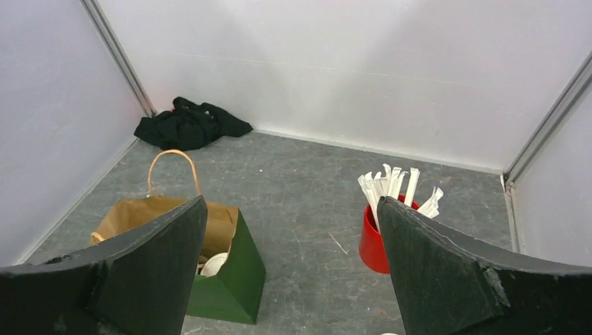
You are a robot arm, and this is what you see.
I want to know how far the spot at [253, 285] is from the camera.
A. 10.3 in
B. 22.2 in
B

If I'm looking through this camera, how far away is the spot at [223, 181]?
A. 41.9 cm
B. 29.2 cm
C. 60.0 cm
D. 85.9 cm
D

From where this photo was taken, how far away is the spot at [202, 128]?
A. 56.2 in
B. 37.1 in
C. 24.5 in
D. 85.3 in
B

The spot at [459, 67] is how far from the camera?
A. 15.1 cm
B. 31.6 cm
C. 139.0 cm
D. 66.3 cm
D

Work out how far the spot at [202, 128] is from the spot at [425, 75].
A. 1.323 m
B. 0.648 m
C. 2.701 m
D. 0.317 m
B

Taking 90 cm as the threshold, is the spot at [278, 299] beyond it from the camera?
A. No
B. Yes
A

